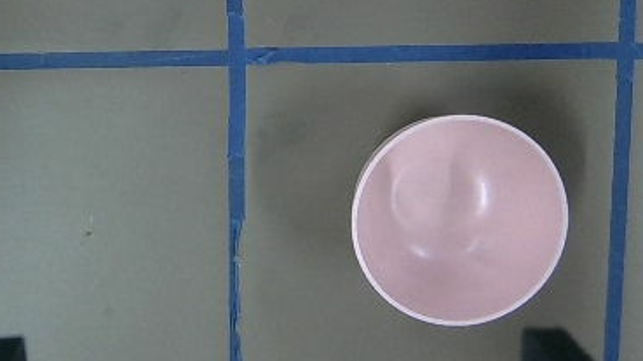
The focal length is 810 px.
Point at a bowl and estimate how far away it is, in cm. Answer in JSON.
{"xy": [459, 201], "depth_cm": 49.5}
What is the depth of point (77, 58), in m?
0.487
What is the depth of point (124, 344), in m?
0.509
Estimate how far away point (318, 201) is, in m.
0.499
